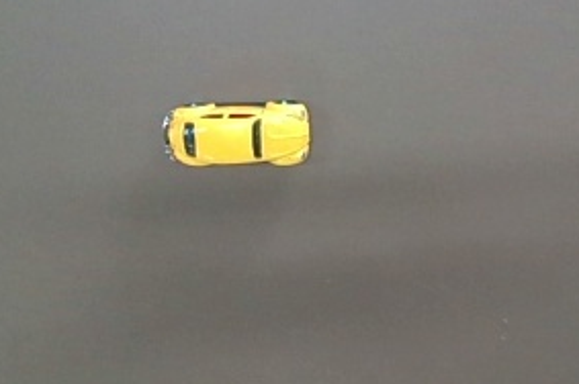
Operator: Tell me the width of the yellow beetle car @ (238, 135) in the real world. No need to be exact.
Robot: about 4 centimetres
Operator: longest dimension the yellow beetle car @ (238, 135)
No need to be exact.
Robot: about 11 centimetres
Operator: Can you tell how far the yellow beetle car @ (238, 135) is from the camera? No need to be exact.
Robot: about 58 centimetres
